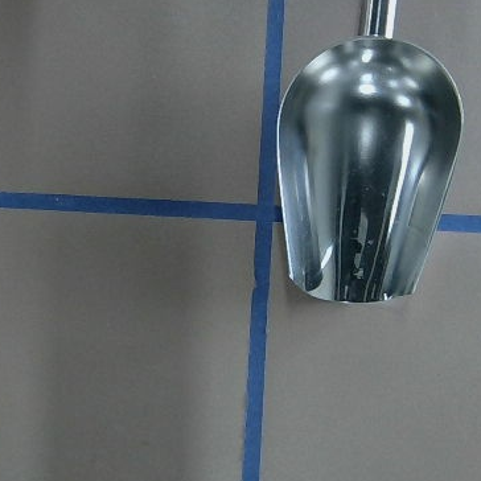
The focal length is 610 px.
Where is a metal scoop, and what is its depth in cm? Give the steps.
Pixel: (369, 175)
Opposite edges: (287, 90), (457, 90)
Size in the image = 457 - 287 = 170 px
True size: about 8.8 cm
Depth = focal length * true size / size in the image = 610 * 8.8 / 170 = 31.6 cm
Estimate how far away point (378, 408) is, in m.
0.353
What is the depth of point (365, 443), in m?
0.352
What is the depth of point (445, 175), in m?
0.327
